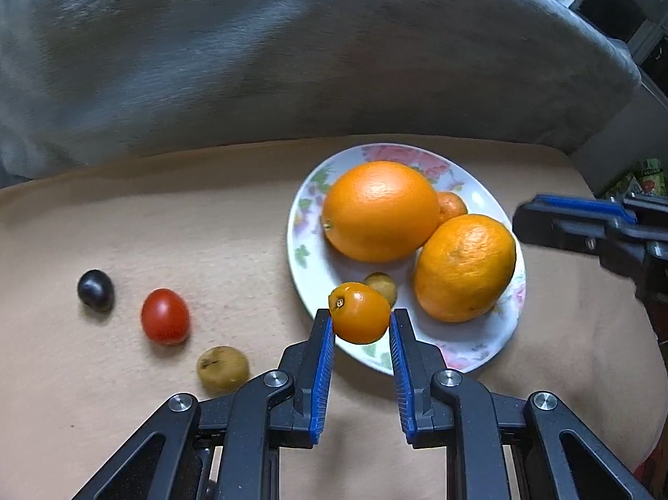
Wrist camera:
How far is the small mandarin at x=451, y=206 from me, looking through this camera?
That's 22.7 cm.
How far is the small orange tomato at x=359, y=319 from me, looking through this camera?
That's 11.3 cm.
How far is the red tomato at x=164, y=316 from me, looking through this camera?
That's 14.7 cm.
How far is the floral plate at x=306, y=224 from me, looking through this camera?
That's 20.0 cm.
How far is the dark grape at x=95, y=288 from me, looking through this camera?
That's 14.2 cm.
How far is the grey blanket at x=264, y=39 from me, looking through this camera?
That's 14.8 cm.
